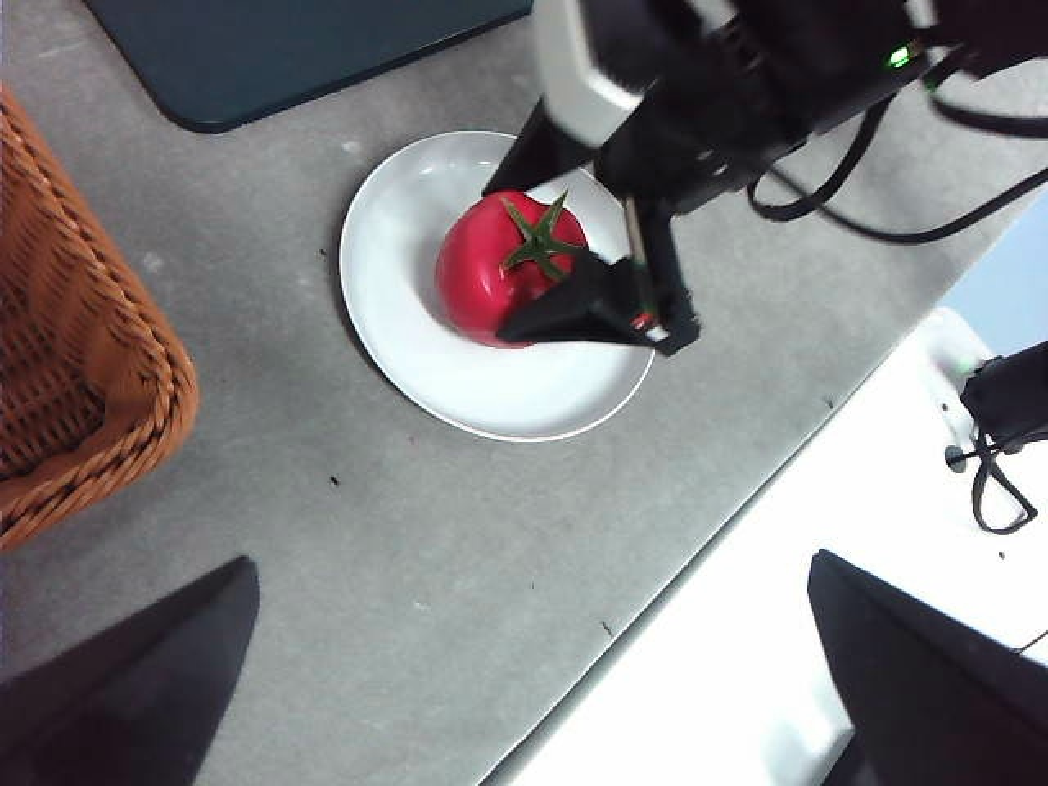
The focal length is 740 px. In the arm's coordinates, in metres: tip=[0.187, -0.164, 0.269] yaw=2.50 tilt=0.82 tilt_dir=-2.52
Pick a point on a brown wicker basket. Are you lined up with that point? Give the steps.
Brown wicker basket: pixel (66, 328)
Spot straight below the gripper: (368, 669)
Error right in the image ≈ -0.142 m
Error up in the image ≈ 0.131 m
Image right, in the arm's axes = (cos(yaw), sin(yaw)) = (cos(2.50), sin(2.50)) = (-0.801, 0.598)
Image up, in the arm's axes = (-sin(yaw), cos(yaw)) = (-0.598, -0.801)
Move = error right * image right + error up * image up = -0.142 * (-0.801, 0.598) + 0.131 * (-0.598, -0.801) = (0.035, -0.190) m
Target = tip + move = (0.187, -0.164) + (0.035, -0.190) = (0.222, -0.354) m
Length of the move = sqrt(0.035^2 + (-0.190)^2) = 0.193 m
Lined up (within 0.02 m)? 0.193 >= 0.02, so no
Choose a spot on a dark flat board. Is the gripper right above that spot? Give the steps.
Dark flat board: pixel (297, 49)
Spot straight below the gripper: (368, 669)
Error right in the image ≈ -0.071 m
Error up in the image ≈ 0.328 m
Image right, in the arm's axes = (cos(yaw), sin(yaw)) = (cos(2.50), sin(2.50)) = (-0.801, 0.598)
Image up, in the arm's axes = (-sin(yaw), cos(yaw)) = (-0.598, -0.801)
Move = error right * image right + error up * image up = -0.071 * (-0.801, 0.598) + 0.328 * (-0.598, -0.801) = (-0.139, -0.305) m
Target = tip + move = (0.187, -0.164) + (-0.139, -0.305) = (0.048, -0.469) m
Length of the move = sqrt((-0.139)^2 + (-0.305)^2) = 0.335 m
Lined up (within 0.02 m)? 0.335 >= 0.02, so no
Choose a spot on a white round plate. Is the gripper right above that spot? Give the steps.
White round plate: pixel (411, 328)
Spot straight below the gripper: (368, 669)
Error right in the image ≈ 0.006 m
Error up in the image ≈ 0.169 m
Image right, in the arm's axes = (cos(yaw), sin(yaw)) = (cos(2.50), sin(2.50)) = (-0.801, 0.598)
Image up, in the arm's axes = (-sin(yaw), cos(yaw)) = (-0.598, -0.801)
Move = error right * image right + error up * image up = 0.006 * (-0.801, 0.598) + 0.169 * (-0.598, -0.801) = (-0.106, -0.132) m
Target = tip + move = (0.187, -0.164) + (-0.106, -0.132) = (0.081, -0.296) m
Length of the move = sqrt((-0.106)^2 + (-0.132)^2) = 0.169 m
Lined up (within 0.02 m)? 0.169 >= 0.02, so no
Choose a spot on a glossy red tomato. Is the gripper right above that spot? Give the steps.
Glossy red tomato: pixel (493, 271)
Spot straight below the gripper: (368, 669)
Error right in the image ≈ 0.035 m
Error up in the image ≈ 0.174 m
Image right, in the arm's axes = (cos(yaw), sin(yaw)) = (cos(2.50), sin(2.50)) = (-0.801, 0.598)
Image up, in the arm's axes = (-sin(yaw), cos(yaw)) = (-0.598, -0.801)
Move = error right * image right + error up * image up = 0.035 * (-0.801, 0.598) + 0.174 * (-0.598, -0.801) = (-0.132, -0.118) m
Target = tip + move = (0.187, -0.164) + (-0.132, -0.118) = (0.055, -0.282) m
Length of the move = sqrt((-0.132)^2 + (-0.118)^2) = 0.177 m
Lined up (within 0.02 m)? 0.177 >= 0.02, so no
